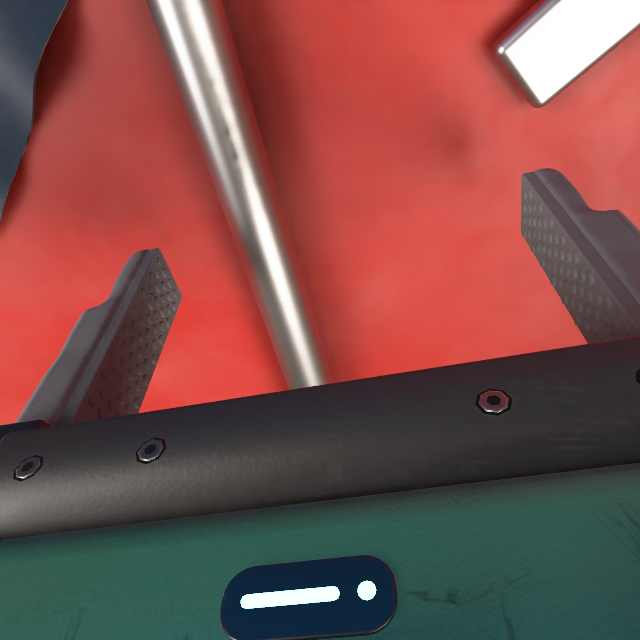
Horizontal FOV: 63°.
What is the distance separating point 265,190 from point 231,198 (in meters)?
0.01

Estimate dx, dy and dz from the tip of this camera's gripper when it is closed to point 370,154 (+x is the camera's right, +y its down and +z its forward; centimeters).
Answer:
(1.2, -3.1, 1.4)

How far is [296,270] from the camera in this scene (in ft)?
0.62

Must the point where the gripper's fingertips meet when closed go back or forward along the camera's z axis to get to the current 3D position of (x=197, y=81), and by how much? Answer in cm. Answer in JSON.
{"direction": "back", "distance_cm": 1.8}

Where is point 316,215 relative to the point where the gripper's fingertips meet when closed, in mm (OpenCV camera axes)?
(-7, -13, 28)

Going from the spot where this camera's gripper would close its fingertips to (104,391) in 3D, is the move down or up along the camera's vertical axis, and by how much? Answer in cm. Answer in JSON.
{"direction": "down", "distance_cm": 4.2}

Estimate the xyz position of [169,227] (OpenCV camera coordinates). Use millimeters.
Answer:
(-56, -35, 194)

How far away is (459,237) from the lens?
0.20m

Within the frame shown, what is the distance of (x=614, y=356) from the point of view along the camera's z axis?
7.2cm

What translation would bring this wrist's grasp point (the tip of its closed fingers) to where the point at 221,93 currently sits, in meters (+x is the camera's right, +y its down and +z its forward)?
(-0.033, -0.039, -0.016)

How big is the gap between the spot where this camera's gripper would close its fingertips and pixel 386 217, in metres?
0.04

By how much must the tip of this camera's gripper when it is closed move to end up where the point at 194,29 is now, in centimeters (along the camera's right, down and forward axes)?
(-3.8, -5.1, -2.6)

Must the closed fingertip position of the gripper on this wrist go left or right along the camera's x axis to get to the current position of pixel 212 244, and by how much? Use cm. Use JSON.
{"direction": "left", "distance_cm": 4.7}

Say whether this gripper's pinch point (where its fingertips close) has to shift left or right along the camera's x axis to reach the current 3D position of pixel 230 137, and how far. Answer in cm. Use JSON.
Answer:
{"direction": "left", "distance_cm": 3.2}

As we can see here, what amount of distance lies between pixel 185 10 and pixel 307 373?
5.20 inches

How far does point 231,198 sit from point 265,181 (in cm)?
1.2

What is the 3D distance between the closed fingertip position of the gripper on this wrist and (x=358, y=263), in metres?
0.04

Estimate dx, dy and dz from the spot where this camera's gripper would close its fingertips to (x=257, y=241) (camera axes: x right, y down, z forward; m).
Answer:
(-0.027, -0.001, 0.012)

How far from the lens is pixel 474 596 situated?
5.2 centimetres

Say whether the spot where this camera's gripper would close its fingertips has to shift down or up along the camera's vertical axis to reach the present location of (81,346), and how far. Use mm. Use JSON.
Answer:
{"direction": "down", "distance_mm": 32}
